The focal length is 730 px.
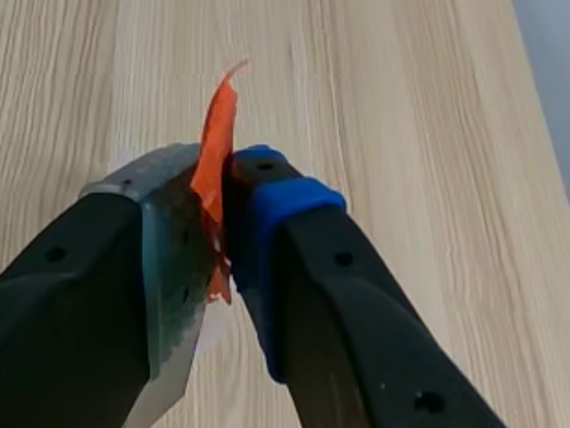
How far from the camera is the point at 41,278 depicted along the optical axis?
0.276 feet

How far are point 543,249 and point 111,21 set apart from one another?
1.259ft

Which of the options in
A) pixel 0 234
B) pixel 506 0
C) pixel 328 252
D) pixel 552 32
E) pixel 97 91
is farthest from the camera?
pixel 552 32

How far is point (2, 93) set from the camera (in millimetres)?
470

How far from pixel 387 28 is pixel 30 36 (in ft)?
1.00

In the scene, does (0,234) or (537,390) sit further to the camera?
(537,390)

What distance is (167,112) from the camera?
51.2cm

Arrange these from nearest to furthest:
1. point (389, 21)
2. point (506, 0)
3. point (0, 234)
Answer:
1. point (0, 234)
2. point (389, 21)
3. point (506, 0)

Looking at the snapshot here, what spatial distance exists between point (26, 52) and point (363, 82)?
264 millimetres

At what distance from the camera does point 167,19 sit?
547 mm

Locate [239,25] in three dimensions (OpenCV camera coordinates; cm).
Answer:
(-3.6, -15.2, 57.2)

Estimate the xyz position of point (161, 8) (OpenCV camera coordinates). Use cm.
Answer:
(-9.5, -15.8, 54.9)

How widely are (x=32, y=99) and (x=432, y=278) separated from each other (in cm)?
30.8

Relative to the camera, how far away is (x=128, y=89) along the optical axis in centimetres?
50.7

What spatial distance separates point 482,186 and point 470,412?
0.55m

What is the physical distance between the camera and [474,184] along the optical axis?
1.949ft

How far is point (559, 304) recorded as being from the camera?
57.3 cm

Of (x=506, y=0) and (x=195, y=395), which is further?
(x=506, y=0)

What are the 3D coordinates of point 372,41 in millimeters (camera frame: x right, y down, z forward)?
(76, -150, 620)

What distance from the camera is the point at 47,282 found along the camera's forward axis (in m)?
0.08

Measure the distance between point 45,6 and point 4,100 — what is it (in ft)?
0.28

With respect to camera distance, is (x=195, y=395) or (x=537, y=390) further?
(x=537, y=390)

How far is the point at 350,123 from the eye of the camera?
57.1 centimetres
